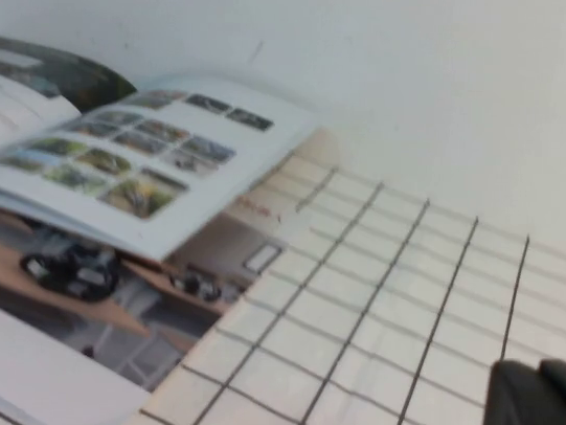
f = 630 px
[request] What distance is pixel x=421, y=125 from the camera at? Roughly is fine. Reply in plain English.
[reply] Roughly 24 inches.
[request] Give the depth of pixel x=353, y=392 relative to the camera. Roughly is fine. Reply in plain English.
[reply] Roughly 15 inches from the viewpoint.
[request] From the camera, how far is pixel x=454, y=211? Roughly is fine. Reply in plain English.
[reply] It's roughly 24 inches from the lens.
